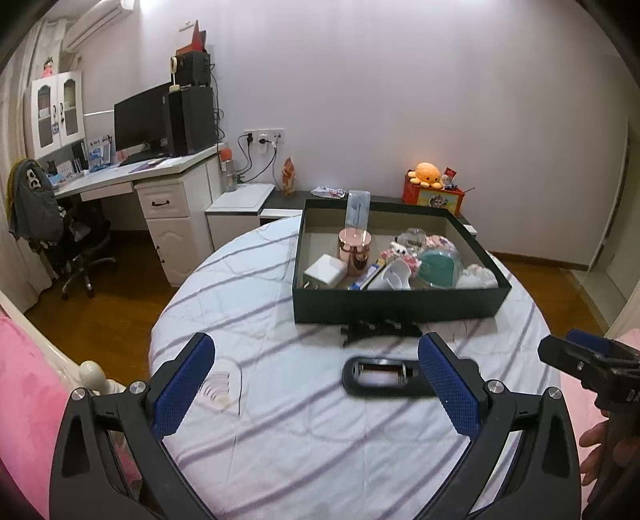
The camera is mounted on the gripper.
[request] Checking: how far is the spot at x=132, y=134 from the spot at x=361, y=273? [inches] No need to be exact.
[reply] about 67 in
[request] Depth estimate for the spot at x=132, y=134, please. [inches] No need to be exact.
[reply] about 44 in
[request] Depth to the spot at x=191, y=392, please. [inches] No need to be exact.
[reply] about 3 in
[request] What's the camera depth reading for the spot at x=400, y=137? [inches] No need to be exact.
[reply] about 49 in
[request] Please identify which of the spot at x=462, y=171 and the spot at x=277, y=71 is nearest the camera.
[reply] the spot at x=277, y=71
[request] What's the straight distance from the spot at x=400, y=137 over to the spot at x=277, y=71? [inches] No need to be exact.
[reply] about 32 in
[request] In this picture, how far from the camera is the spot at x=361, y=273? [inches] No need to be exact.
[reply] about 14 in
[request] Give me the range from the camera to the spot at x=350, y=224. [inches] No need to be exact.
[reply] about 14 in
